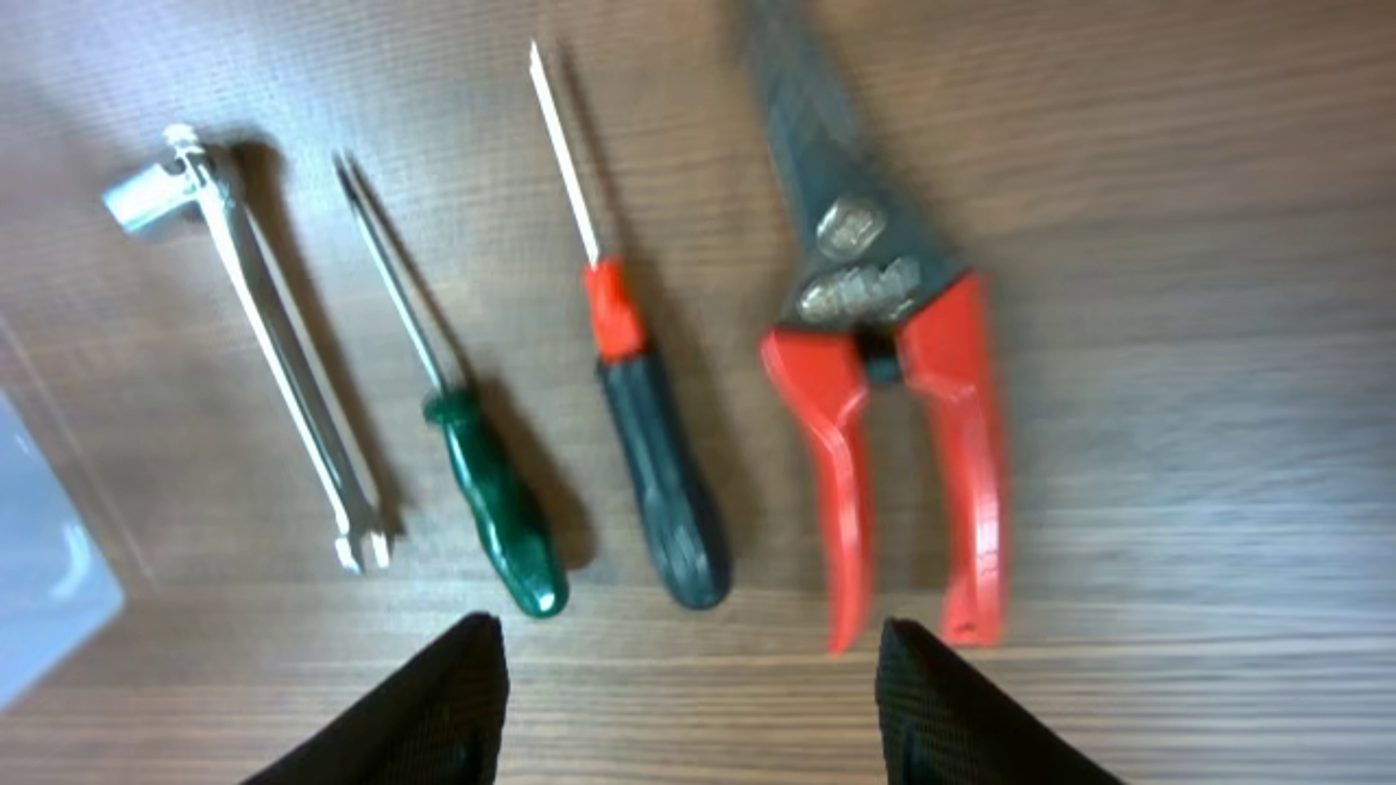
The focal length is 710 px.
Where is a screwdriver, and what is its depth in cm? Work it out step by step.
Pixel: (502, 500)
Opposite edges: (344, 155), (551, 615)
Apparent size = √((551 − 344)² + (615 − 155)²) = 504 px
Actual size ≈ 13.7 cm
Distance = focal length × actual size / apparent size = 710 × 13.7 / 504 = 19.3 cm
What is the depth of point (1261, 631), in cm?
18.7
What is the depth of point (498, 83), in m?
0.168
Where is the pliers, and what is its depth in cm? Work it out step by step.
Pixel: (884, 319)
Opposite edges: (766, 334), (985, 308)
Apparent size = √((985 − 766)² + (334 − 308)²) = 221 px
Actual size ≈ 4.9 cm
Distance = focal length × actual size / apparent size = 710 × 4.9 / 221 = 15.7 cm
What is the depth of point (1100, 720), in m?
0.206
